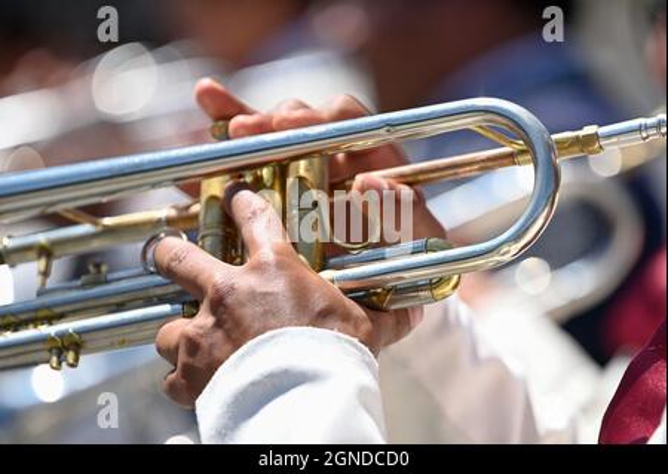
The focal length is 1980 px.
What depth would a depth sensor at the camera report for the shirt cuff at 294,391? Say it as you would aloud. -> One thousand one hundred forty-two millimetres
